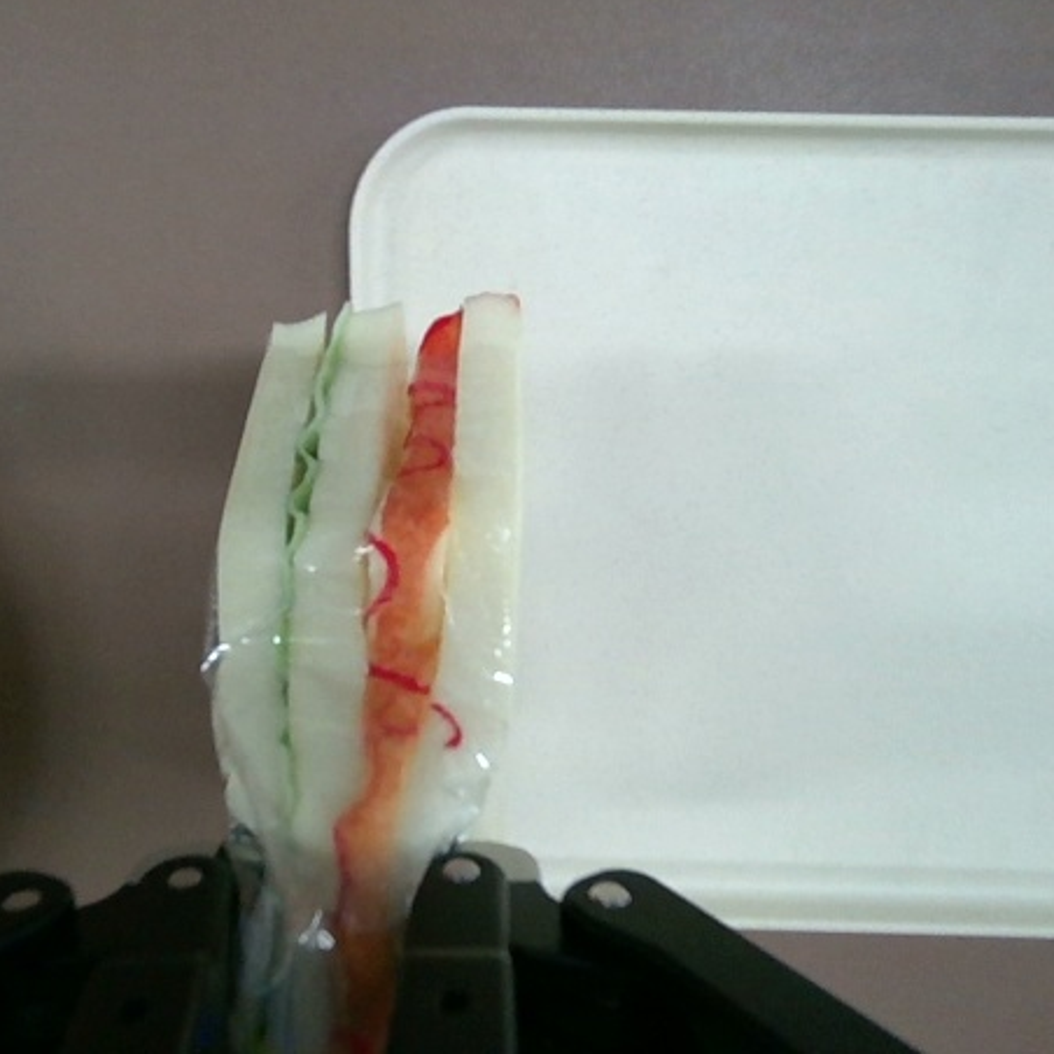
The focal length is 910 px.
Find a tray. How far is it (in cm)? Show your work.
Location: (863, 616)
Endpoints: (778, 117), (778, 926)
Apparent span = 926 - 117 = 809 px
Physical span ≈ 27.2 cm
Distance = focal length * physical span / apparent span = 910 * 27.2 / 809 = 30.6 cm
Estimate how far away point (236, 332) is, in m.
0.28
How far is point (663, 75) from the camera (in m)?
0.26
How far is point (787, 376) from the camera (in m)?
0.28
